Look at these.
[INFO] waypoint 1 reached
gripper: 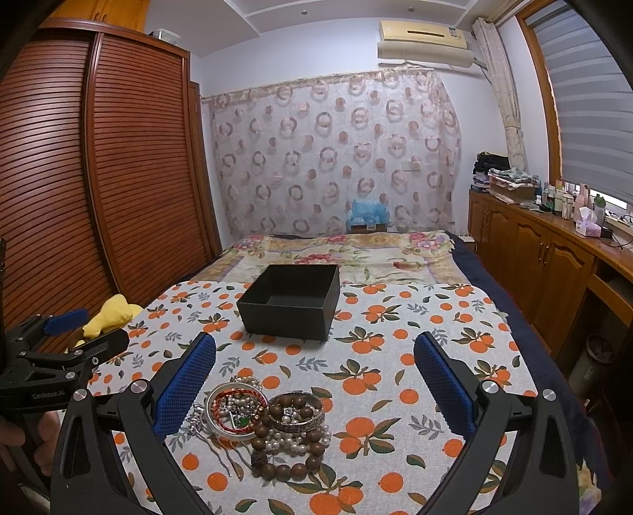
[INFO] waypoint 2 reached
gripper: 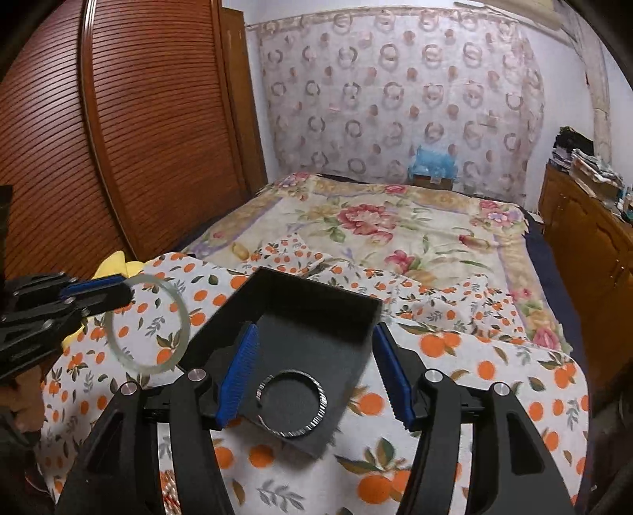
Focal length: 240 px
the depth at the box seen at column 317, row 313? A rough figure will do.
0.23 meters or so.
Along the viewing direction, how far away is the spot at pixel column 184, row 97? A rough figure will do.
0.75 meters, roughly.
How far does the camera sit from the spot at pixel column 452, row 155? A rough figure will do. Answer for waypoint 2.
I'd say 1.50 meters.
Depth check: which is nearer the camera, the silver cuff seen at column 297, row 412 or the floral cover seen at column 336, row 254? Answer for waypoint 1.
Looks like the silver cuff.
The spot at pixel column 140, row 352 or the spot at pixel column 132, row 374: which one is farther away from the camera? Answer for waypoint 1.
The spot at pixel column 140, row 352.
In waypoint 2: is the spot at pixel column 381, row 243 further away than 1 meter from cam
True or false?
false
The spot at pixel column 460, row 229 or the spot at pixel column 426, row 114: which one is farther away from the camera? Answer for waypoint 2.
I'd go with the spot at pixel column 426, row 114.
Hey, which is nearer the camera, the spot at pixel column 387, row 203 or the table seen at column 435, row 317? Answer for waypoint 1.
It's the table seen at column 435, row 317.
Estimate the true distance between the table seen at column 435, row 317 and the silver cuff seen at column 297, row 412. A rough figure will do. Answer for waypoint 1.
About 0.25 meters.
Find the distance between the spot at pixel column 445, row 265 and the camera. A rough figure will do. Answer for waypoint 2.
0.70 meters from the camera.
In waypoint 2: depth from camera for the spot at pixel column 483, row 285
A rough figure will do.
Looks like 0.51 meters.
